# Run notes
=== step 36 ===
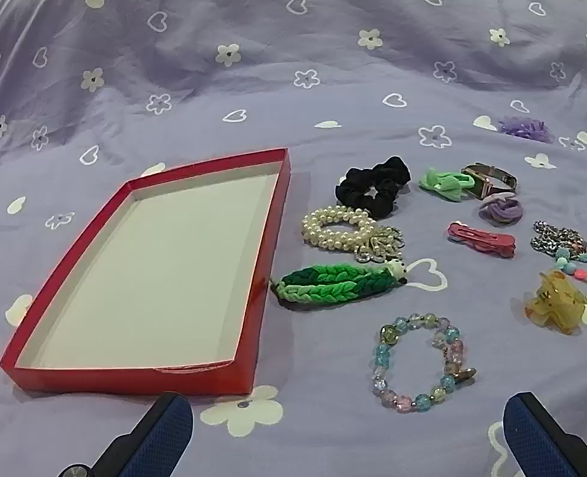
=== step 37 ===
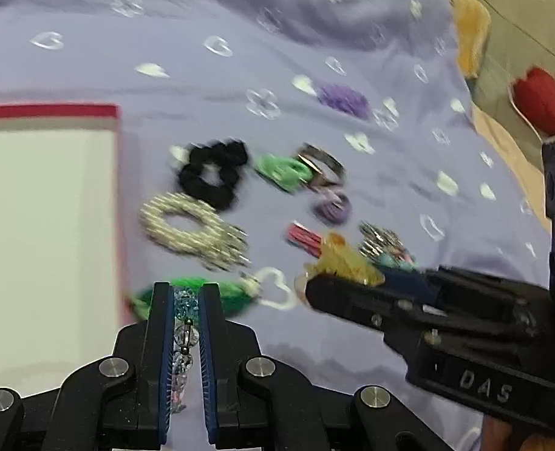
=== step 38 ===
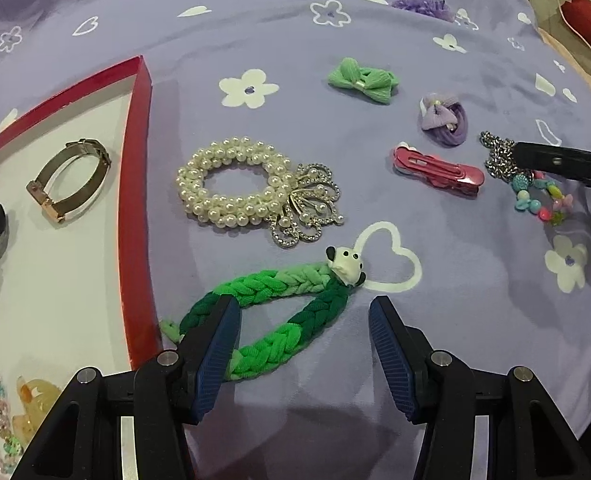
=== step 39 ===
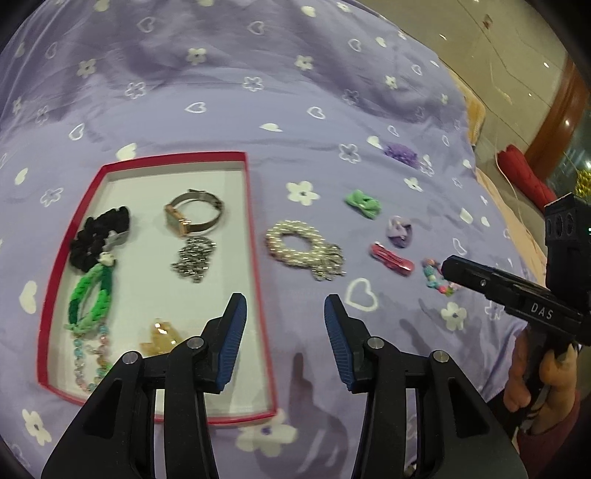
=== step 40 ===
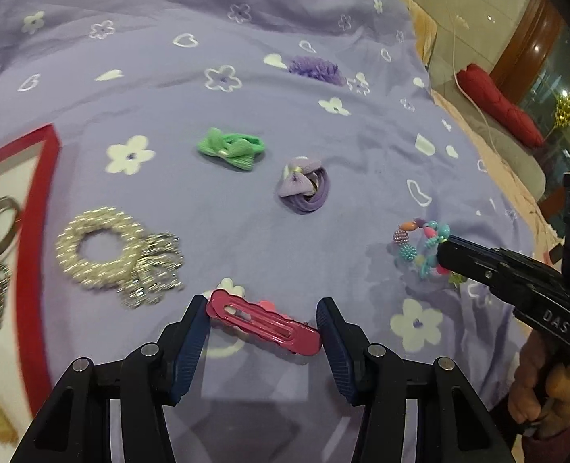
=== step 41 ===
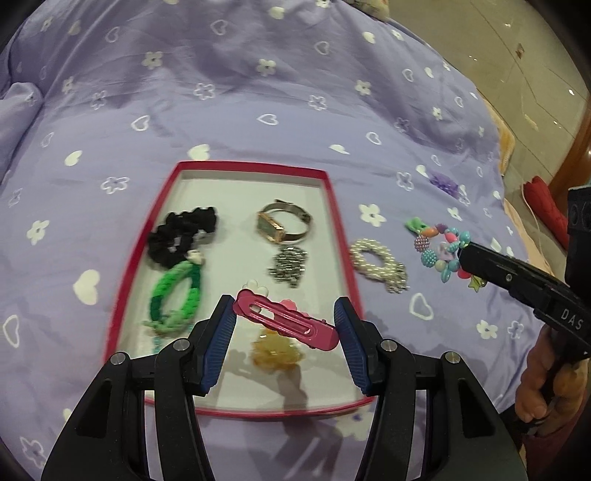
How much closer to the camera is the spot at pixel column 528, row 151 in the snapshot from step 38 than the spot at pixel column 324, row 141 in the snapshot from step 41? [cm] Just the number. 23.8
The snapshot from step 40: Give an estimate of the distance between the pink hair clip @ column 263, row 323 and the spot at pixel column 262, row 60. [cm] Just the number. 37.6
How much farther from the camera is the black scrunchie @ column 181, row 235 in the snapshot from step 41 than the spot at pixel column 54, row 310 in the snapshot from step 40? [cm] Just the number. 12.3
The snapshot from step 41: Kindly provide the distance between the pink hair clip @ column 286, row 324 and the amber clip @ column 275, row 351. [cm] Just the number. 6.0
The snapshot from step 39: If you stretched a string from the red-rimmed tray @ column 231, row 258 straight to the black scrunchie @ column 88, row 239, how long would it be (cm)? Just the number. 16.3
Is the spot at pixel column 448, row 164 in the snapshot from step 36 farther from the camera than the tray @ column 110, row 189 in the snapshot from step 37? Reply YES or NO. YES
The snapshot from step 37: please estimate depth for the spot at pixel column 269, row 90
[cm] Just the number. 46.0
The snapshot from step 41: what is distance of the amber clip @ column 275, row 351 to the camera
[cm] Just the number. 15.8
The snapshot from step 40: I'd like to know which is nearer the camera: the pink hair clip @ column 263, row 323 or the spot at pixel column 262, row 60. pink hair clip @ column 263, row 323
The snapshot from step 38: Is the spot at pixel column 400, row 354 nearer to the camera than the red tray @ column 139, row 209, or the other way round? spot at pixel column 400, row 354
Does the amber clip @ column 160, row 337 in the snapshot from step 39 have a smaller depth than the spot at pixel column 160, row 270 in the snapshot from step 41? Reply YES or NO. YES
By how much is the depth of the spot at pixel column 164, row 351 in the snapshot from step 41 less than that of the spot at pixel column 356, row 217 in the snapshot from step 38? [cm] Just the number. 7.9
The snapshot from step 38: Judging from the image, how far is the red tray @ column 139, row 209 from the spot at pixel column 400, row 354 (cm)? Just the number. 13.2
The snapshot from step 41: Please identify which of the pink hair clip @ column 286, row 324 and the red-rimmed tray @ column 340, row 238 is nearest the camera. pink hair clip
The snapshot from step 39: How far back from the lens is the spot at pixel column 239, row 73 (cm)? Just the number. 37.8
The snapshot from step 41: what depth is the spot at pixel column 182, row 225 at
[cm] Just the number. 22.0
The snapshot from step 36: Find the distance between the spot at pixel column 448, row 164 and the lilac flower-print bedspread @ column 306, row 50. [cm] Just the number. 35.4
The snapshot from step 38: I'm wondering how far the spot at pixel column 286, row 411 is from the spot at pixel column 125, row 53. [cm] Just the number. 30.8
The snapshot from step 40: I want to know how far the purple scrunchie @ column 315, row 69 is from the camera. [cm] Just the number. 29.5
